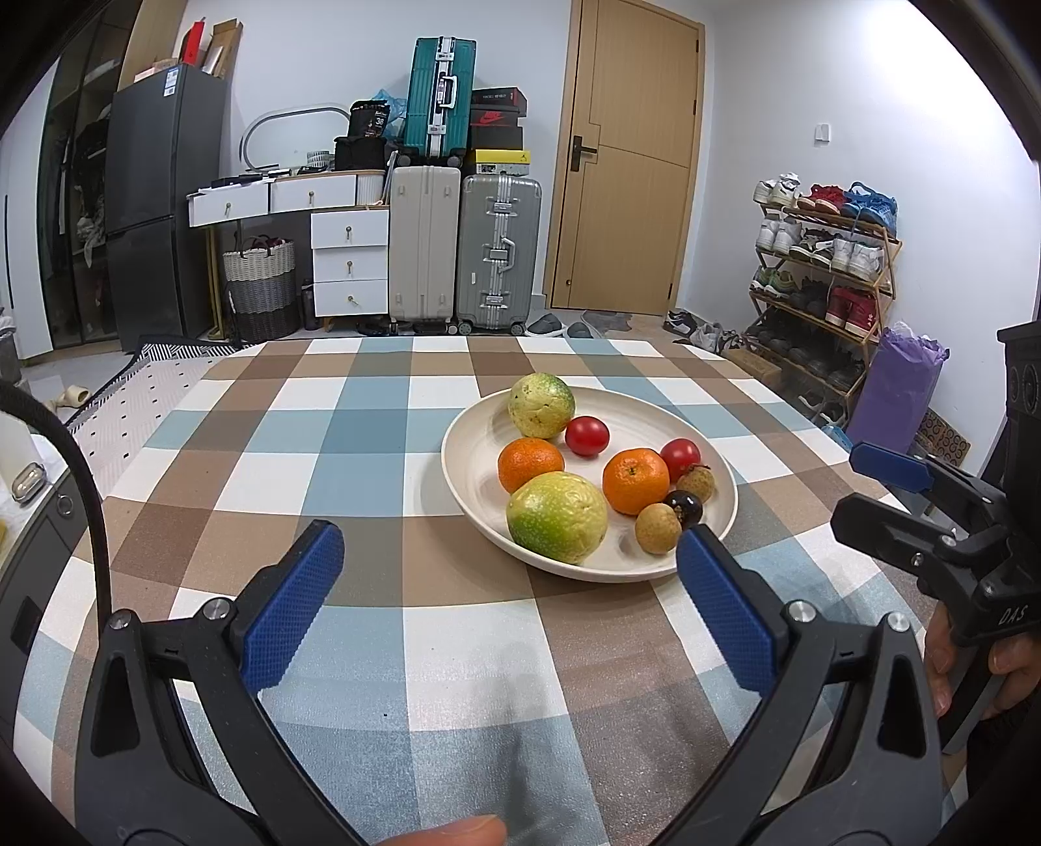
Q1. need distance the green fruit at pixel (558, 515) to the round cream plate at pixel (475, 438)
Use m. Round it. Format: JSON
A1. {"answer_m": 0.12}

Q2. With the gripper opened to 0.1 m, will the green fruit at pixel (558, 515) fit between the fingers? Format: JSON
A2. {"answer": true}

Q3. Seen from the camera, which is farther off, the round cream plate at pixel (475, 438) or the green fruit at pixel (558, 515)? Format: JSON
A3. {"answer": "round cream plate"}

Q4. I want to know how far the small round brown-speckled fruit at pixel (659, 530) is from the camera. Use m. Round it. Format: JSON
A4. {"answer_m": 0.20}

